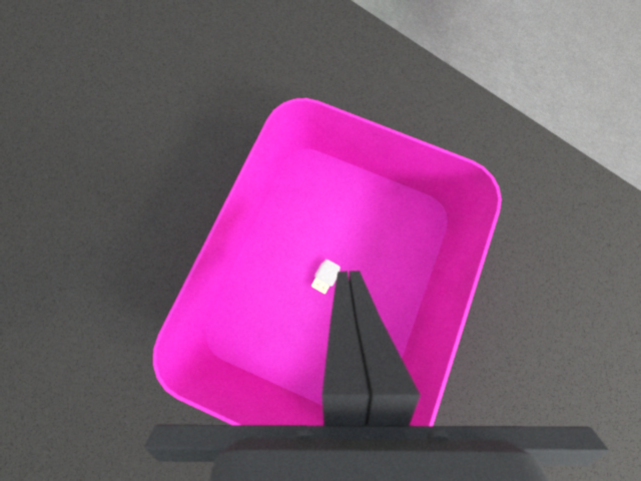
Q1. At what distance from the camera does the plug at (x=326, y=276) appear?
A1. About 22.6 cm.

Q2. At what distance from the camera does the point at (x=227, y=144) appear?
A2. About 25.8 cm.

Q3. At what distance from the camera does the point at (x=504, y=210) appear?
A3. About 25.0 cm.

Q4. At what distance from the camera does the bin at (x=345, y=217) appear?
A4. About 24.4 cm.

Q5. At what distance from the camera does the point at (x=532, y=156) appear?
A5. About 26.0 cm.

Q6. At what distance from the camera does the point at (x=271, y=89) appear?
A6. About 26.9 cm.

